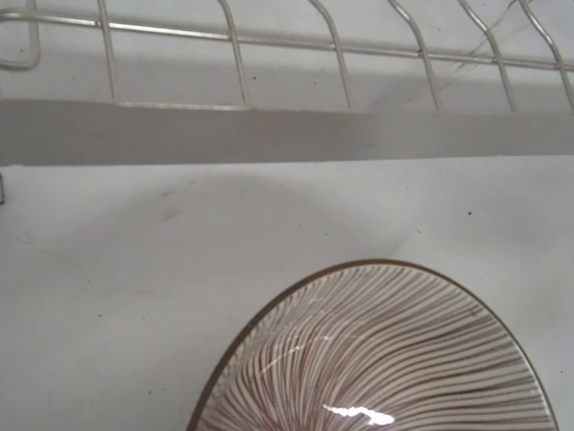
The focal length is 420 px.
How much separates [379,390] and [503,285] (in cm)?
11.3

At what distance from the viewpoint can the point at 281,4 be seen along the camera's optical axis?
0.602ft

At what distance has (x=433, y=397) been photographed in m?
0.135

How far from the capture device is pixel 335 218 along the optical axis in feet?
0.591

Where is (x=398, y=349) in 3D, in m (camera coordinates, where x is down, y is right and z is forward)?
(0.039, 0.033, 0.132)

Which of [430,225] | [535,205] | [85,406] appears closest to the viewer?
[85,406]

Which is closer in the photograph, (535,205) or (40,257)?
(40,257)

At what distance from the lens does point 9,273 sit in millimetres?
121

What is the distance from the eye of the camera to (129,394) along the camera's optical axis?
12.8cm

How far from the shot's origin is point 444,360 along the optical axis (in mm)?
133

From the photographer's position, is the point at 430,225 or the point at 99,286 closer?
the point at 99,286

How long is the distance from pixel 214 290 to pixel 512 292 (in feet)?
0.496

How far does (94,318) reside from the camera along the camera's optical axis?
0.129 metres

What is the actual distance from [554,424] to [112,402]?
0.133 meters

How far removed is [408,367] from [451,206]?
0.100 metres

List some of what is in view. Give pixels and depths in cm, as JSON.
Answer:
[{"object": "pinkish striped bowl", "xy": [418, 414], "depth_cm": 13.6}]

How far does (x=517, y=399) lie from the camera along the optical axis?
0.131 meters

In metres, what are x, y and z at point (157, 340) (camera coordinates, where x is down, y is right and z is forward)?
(0.040, -0.044, 0.137)
